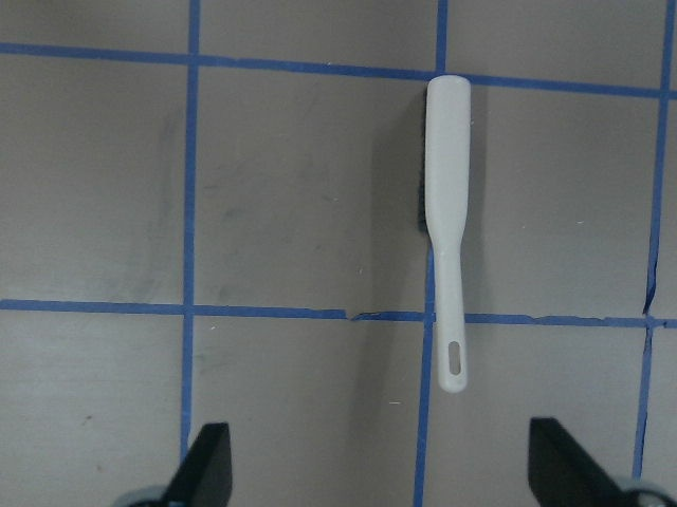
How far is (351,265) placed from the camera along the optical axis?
0.484 metres

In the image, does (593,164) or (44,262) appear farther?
(593,164)

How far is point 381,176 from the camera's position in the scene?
481 mm

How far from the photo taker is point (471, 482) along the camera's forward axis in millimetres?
512

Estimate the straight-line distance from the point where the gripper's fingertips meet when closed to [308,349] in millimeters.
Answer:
333

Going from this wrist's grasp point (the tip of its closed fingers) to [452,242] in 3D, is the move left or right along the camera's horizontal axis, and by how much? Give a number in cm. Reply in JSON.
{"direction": "right", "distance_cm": 8.4}

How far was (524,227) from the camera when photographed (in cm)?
49.5

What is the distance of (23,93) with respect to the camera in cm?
44.6

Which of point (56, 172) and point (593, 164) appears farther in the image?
point (593, 164)

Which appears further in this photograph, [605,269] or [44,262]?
[605,269]

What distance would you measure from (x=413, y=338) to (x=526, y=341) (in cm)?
11.9

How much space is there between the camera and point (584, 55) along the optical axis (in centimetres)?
48.9

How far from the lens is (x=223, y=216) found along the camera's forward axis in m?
0.471

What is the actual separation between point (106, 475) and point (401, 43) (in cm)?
51.2

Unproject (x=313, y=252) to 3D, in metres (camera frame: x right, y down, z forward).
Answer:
(-0.031, 0.003, 0.480)

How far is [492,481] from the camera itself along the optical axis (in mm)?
514

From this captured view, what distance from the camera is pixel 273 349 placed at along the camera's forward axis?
484 millimetres

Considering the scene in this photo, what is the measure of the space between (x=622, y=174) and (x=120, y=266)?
0.509 metres

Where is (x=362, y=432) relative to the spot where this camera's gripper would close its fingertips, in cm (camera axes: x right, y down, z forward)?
(0.7, 12.6, 33.8)

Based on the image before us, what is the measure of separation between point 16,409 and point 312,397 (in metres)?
0.284

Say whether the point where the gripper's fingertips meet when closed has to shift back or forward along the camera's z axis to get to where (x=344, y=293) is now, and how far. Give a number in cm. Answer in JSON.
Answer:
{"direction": "forward", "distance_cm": 32.6}

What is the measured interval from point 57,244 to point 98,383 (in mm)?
139

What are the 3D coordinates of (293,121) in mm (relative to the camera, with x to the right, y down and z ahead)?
(-49, -123, 470)

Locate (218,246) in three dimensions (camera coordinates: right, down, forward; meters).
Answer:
(-0.122, -0.004, 0.472)

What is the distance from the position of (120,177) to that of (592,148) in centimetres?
46.6
